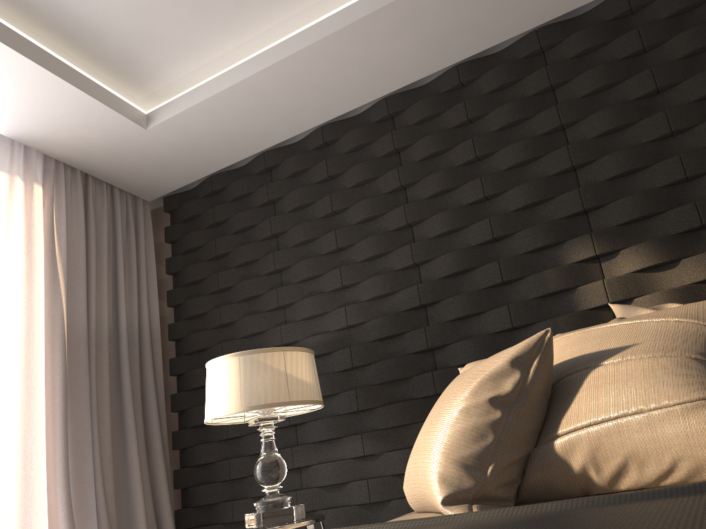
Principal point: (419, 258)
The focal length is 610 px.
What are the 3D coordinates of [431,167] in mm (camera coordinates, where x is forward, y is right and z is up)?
(2893, 59, 433)

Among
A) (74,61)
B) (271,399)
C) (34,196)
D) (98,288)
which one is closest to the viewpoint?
(271,399)

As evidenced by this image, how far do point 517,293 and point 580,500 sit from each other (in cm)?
159

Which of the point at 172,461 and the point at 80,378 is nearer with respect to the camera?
the point at 80,378

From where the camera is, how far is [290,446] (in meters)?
2.95

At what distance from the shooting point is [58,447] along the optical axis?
8.68 ft

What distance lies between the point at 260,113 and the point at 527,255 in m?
1.52

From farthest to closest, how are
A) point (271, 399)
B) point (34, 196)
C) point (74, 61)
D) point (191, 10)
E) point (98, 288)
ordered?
1. point (98, 288)
2. point (34, 196)
3. point (74, 61)
4. point (191, 10)
5. point (271, 399)

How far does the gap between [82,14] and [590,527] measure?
2692mm

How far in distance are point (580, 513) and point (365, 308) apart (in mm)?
2021

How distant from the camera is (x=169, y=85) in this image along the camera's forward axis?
300cm

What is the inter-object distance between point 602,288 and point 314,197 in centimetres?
156

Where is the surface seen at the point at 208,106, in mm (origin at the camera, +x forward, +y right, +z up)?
(2915, -1014, 732)

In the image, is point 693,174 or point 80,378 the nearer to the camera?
point 693,174

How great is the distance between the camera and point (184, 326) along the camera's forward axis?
342 centimetres

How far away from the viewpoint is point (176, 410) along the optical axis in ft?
10.8

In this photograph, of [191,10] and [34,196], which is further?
[34,196]

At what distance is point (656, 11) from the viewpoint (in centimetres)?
253

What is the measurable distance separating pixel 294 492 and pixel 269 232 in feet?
4.32

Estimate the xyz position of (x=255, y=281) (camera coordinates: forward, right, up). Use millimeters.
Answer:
(3226, -874, -122)

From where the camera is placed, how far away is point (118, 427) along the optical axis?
10.1ft

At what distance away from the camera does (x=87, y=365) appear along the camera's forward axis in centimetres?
294

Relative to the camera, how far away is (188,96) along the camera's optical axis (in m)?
2.92
